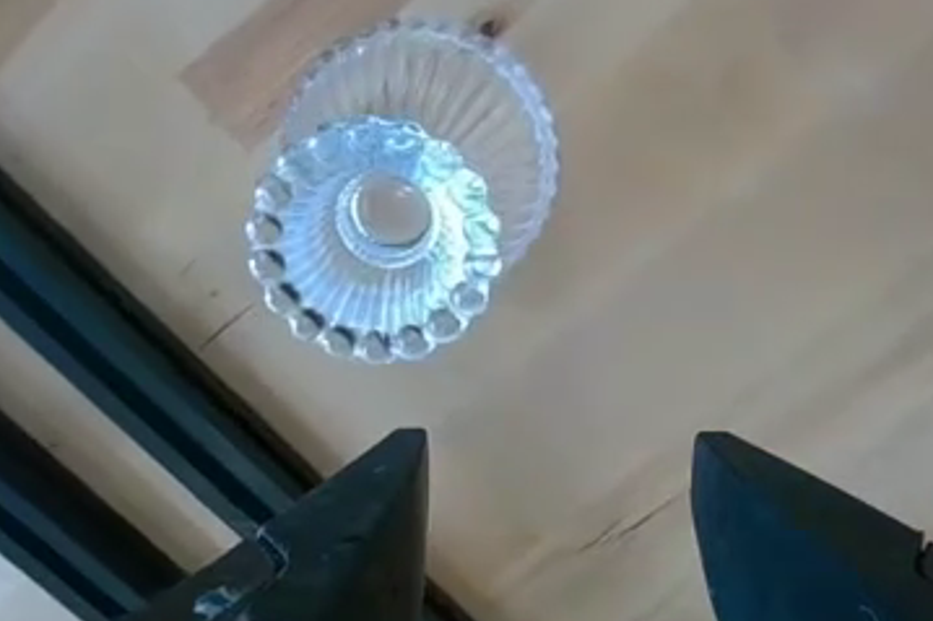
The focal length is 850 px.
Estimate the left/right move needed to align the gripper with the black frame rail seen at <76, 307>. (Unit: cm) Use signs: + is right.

-11.6

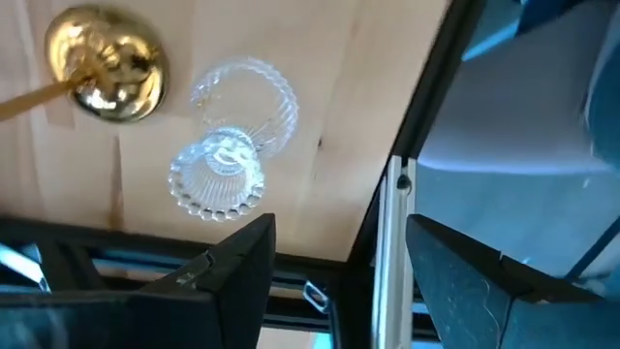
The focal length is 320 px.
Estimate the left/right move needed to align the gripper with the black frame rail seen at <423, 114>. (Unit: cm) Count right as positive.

6.6

